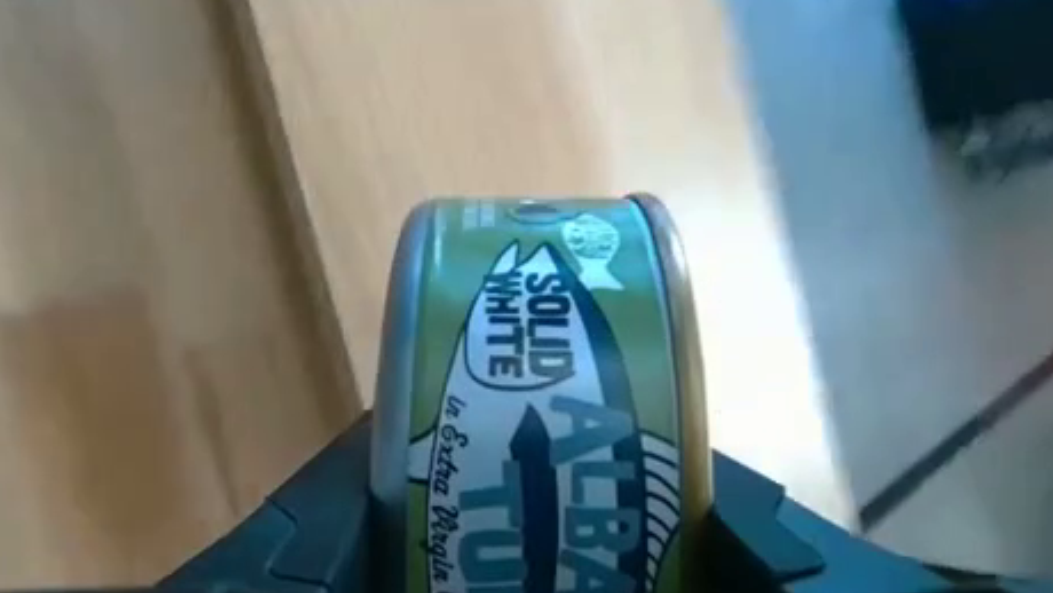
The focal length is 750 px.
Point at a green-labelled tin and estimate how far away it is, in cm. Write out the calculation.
Position in the image: (543, 481)
Endpoints: (374, 459), (708, 459)
Size in the image = 708 - 374 = 334 px
Real size: about 3.3 cm
Depth = focal length * real size / size in the image = 750 * 3.3 / 334 = 7.4 cm
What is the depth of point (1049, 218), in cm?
275.7
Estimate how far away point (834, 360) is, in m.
1.91
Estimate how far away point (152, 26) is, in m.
0.21
